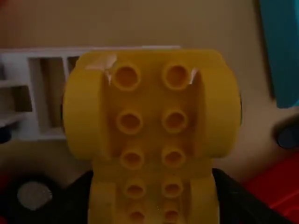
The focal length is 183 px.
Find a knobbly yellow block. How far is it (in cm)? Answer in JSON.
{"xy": [151, 142], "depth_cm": 6.9}
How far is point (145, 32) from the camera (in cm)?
8.6
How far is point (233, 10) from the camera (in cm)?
8.4
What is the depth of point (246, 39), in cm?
8.7
